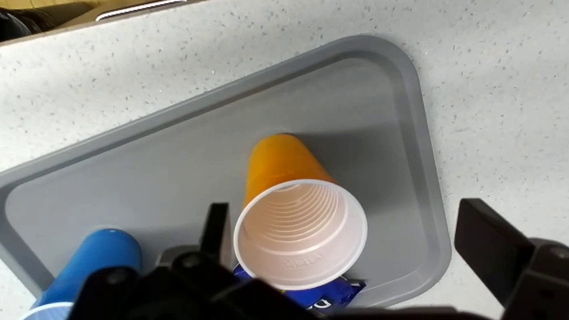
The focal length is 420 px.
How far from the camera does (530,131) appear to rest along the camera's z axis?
0.40 m

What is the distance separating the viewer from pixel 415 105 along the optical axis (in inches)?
14.63

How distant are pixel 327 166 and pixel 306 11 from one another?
0.14 metres

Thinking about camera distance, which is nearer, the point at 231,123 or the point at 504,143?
the point at 231,123

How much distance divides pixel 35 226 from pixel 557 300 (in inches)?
16.23

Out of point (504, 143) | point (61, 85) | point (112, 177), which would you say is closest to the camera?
point (61, 85)

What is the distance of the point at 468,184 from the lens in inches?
16.60

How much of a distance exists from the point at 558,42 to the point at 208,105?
296mm

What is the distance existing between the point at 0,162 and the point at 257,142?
8.73 inches

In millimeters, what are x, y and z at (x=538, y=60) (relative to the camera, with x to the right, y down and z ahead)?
(214, -84, 373)

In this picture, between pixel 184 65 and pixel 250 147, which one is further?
pixel 250 147

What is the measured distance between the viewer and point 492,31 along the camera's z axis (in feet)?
1.17

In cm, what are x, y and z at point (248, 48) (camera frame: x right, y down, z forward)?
(-2.9, -8.8, 33.8)

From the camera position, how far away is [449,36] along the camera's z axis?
0.35 meters

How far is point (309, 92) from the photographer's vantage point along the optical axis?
35.9 centimetres

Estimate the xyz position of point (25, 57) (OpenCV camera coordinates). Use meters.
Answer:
(-0.199, -0.079, 0.319)

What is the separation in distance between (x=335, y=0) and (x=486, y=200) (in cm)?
25.3

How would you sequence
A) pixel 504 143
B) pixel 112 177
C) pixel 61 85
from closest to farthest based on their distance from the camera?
pixel 61 85 → pixel 112 177 → pixel 504 143

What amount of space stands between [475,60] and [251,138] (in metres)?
0.20

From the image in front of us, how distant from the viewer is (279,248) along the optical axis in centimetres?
32.5

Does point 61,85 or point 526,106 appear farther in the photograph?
point 526,106

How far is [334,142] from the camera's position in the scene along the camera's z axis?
1.253 ft

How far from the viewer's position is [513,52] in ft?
1.20
